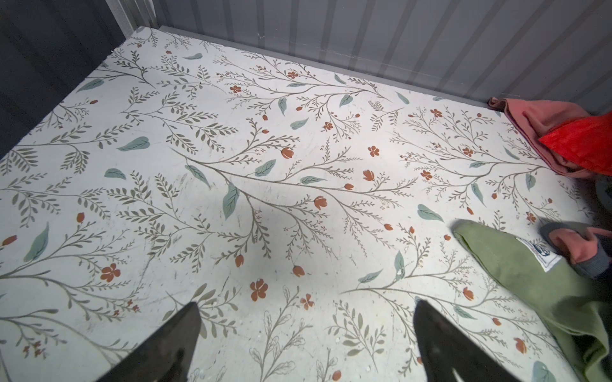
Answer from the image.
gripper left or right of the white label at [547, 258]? left
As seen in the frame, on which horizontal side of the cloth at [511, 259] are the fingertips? left
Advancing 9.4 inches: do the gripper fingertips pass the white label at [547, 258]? Yes.
